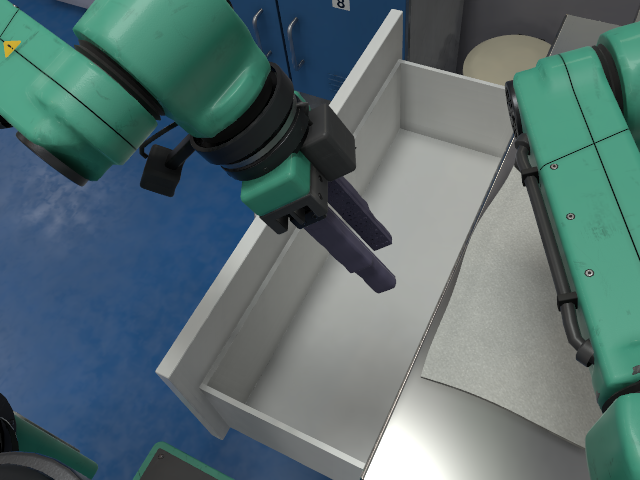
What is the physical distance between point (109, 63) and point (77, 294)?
4.958 feet

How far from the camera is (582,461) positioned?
0.485 metres

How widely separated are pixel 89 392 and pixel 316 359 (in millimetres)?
923

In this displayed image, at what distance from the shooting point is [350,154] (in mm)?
379

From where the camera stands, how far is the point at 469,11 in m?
1.616

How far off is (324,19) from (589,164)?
3.614 ft

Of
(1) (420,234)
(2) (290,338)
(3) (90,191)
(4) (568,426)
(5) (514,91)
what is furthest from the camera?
(3) (90,191)

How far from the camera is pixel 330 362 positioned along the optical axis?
0.821 metres

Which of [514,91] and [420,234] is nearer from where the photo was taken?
[514,91]

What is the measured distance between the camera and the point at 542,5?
150.7 cm

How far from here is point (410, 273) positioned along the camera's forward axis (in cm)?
88.1

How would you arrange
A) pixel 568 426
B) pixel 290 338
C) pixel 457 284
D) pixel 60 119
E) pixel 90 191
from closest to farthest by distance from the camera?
pixel 60 119 → pixel 568 426 → pixel 457 284 → pixel 290 338 → pixel 90 191

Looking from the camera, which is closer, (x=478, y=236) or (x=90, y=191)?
(x=478, y=236)

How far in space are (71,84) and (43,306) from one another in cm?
153.7

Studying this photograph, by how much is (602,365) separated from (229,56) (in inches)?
9.21

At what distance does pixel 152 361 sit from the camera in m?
1.549

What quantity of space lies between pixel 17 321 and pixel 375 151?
119.5 cm

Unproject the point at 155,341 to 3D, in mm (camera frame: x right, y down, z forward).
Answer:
(-423, 261, 1578)

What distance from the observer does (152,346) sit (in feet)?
5.155

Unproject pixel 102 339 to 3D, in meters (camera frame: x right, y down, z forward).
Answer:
(-0.566, 0.259, 1.596)

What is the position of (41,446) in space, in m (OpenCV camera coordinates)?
(-0.156, 0.116, 0.344)

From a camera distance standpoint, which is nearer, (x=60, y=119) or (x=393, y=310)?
(x=60, y=119)

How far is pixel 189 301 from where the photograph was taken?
1.632 m
